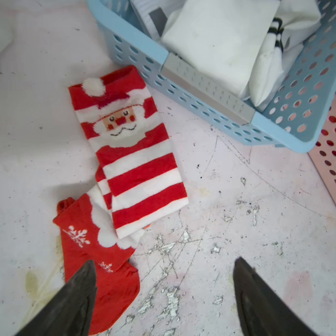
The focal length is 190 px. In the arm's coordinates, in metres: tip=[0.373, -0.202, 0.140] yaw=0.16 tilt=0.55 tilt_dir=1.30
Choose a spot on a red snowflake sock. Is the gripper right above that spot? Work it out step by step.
Red snowflake sock: at (91, 241)
Where the gripper would land: (141, 221)
Error right in the picture ~ -0.047 m
Error up in the picture ~ -0.016 m
Picture right, in the arm's axes = (cos(yaw), sin(yaw)) = (cos(0.16), sin(0.16)) = (0.987, 0.159)
Picture up, in the arm's axes = (-sin(yaw), cos(yaw)) = (-0.159, 0.987)
Move = error right * picture right + error up * picture up = -0.047 * (0.987, 0.159) + (-0.016) * (-0.159, 0.987) = (-0.044, -0.023) m
New position = tip + move = (0.373, -0.202) + (-0.044, -0.023) = (0.329, -0.225) m
Length of the move = sqrt((-0.044)**2 + (-0.023)**2) = 0.050 m
Lined up (within 0.02 m)? 0.050 >= 0.02, so no
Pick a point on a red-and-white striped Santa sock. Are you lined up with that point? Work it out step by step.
Red-and-white striped Santa sock: at (132, 163)
Where the gripper would land: (141, 221)
Error right in the picture ~ -0.009 m
Error up in the picture ~ 0.053 m
Picture right, in the arm's axes = (cos(yaw), sin(yaw)) = (cos(0.16), sin(0.16)) = (0.987, 0.159)
Picture up, in the arm's axes = (-sin(yaw), cos(yaw)) = (-0.159, 0.987)
Move = error right * picture right + error up * picture up = -0.009 * (0.987, 0.159) + 0.053 * (-0.159, 0.987) = (-0.017, 0.051) m
New position = tip + move = (0.373, -0.202) + (-0.017, 0.051) = (0.356, -0.151) m
Length of the move = sqrt((-0.017)**2 + 0.051**2) = 0.054 m
Lined up (within 0.02 m)? 0.054 >= 0.02, so no
